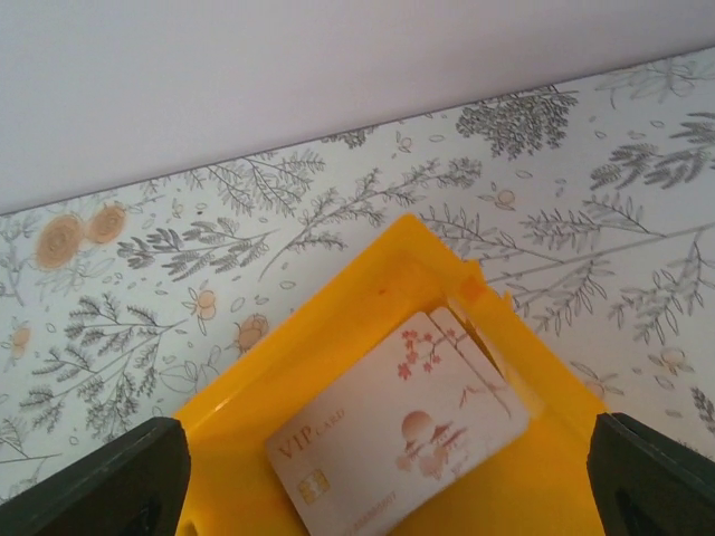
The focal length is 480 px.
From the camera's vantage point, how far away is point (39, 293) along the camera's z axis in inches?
12.64

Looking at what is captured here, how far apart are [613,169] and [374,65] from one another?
12.3 cm

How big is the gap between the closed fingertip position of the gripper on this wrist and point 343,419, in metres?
0.092

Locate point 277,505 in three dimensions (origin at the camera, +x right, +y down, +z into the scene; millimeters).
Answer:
(-30, 90, 181)

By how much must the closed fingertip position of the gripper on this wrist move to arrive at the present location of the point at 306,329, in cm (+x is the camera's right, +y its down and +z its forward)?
(-2.3, -1.5, 6.3)

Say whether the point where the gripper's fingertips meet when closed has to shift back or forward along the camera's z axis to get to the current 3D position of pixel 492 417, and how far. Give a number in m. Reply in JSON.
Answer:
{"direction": "forward", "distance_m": 0.072}

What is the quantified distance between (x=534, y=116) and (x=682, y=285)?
10.6 centimetres

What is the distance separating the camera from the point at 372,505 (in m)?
0.172

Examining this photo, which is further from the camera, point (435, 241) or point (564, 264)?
point (564, 264)

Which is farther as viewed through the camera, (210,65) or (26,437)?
(26,437)

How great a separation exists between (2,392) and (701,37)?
1.410 ft

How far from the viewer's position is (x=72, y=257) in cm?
32.2

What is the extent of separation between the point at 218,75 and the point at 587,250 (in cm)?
19.4

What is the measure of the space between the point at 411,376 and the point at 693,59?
0.659 ft

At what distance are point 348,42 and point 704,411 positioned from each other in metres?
0.213

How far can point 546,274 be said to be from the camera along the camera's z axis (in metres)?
0.210

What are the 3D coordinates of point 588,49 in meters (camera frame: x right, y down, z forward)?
(0.110, -0.104, 0.221)

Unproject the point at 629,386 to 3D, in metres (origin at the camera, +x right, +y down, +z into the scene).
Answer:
(0.108, 0.047, 0.184)

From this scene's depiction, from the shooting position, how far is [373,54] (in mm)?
227

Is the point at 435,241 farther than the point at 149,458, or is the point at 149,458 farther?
the point at 435,241

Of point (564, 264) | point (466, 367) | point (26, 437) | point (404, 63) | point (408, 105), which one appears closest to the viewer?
point (466, 367)

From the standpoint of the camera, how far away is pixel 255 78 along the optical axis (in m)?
0.242

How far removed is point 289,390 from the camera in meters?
0.174

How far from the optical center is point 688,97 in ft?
0.698

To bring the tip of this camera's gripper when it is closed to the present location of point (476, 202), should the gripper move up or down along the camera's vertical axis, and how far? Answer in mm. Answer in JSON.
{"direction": "up", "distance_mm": 67}

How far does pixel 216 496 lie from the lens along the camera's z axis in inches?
6.27

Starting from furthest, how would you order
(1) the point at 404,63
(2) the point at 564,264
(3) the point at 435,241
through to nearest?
1. (1) the point at 404,63
2. (2) the point at 564,264
3. (3) the point at 435,241
